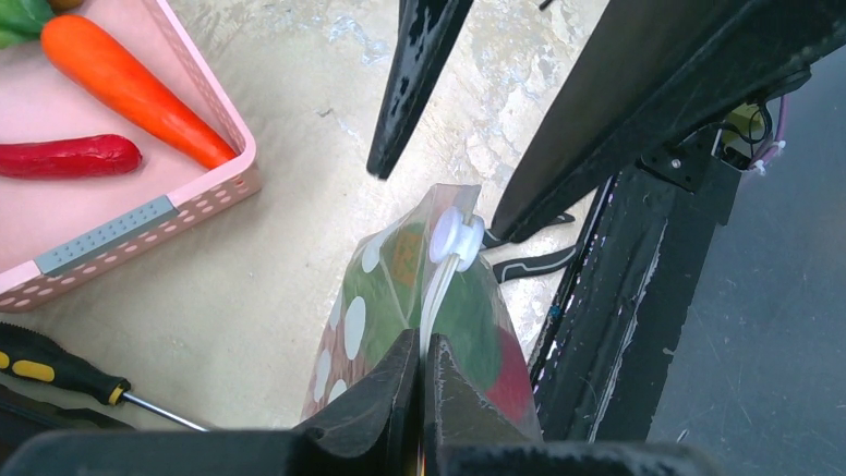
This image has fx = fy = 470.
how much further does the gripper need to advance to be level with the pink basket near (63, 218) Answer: 18.0 cm
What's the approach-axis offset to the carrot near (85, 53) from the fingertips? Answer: 26.1 cm
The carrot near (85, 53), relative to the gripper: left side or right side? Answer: Left
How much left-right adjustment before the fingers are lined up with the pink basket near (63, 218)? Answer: 28.6 cm left
